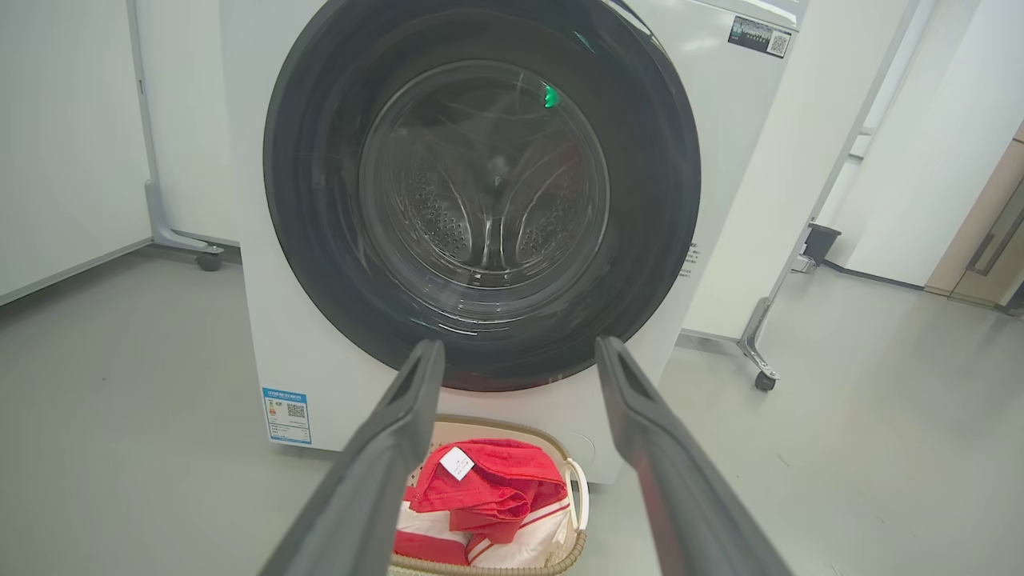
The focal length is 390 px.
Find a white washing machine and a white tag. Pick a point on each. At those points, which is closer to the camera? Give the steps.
White washing machine: at (489, 145), depth ≈ 48.4 cm
White tag: at (457, 462), depth ≈ 42.7 cm
Comparison: 42.7 < 48.4
Closer: white tag
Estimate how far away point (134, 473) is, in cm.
49.6
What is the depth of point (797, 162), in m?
1.01
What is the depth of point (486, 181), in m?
0.51
